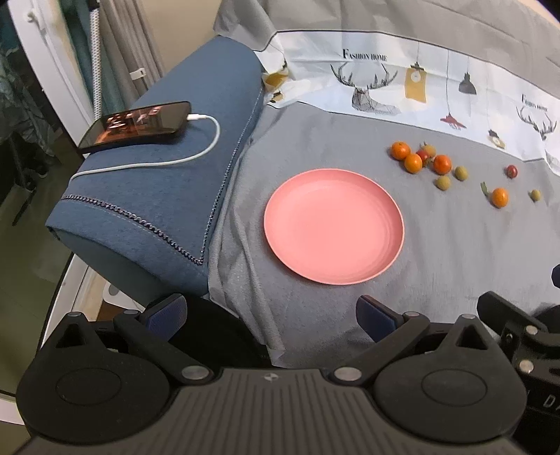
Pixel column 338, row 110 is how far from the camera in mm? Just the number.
557
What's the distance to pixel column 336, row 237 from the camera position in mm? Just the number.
365
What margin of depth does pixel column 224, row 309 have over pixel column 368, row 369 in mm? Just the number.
260
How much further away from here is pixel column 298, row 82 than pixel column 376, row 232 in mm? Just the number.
265
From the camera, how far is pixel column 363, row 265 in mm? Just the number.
333
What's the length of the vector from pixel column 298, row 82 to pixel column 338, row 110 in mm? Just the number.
161
